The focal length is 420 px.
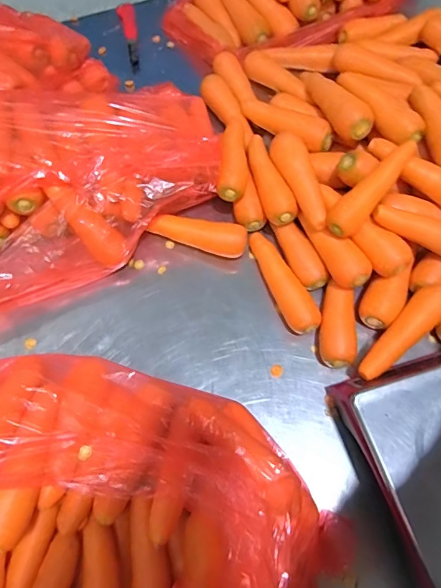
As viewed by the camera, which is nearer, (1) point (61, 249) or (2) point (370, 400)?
(2) point (370, 400)

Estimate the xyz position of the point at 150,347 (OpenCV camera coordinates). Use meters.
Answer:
(-0.106, 0.082, 0.636)

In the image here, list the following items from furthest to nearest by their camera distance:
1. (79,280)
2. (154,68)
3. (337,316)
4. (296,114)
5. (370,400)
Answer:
(154,68)
(296,114)
(79,280)
(337,316)
(370,400)

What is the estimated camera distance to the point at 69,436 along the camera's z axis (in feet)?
1.533

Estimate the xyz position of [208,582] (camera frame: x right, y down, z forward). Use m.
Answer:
(-0.011, 0.287, 0.418)

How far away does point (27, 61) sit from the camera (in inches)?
28.50

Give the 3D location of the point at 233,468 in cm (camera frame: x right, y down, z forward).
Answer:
(1.4, 18.1, 43.6)

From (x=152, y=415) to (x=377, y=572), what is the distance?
334 mm

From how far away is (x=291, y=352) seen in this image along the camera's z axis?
63.4 cm

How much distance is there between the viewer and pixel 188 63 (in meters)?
0.908

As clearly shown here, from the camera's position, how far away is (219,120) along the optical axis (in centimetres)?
79.5

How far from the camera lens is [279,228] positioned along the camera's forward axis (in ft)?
2.260

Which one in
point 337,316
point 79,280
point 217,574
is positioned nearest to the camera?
point 217,574

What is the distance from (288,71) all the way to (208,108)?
199mm

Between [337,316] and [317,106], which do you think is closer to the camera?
[337,316]

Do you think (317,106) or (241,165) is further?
(317,106)

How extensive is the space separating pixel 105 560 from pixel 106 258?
1.308ft

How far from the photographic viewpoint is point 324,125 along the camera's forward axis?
70.7 cm

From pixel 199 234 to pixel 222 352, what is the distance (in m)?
0.199

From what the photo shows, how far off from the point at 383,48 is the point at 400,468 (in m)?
0.826

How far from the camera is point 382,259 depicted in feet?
1.944

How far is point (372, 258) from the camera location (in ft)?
1.963

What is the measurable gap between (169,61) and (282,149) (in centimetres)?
42.0
